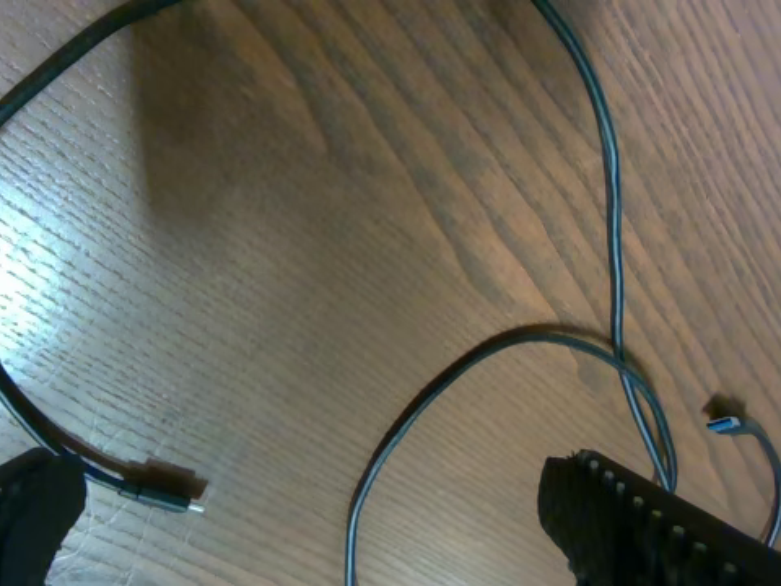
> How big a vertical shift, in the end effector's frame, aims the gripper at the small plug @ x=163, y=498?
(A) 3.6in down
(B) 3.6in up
(A) 3.6in down
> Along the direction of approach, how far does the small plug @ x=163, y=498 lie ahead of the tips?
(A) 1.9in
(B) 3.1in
(B) 3.1in
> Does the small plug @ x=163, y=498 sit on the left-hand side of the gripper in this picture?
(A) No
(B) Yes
(B) Yes
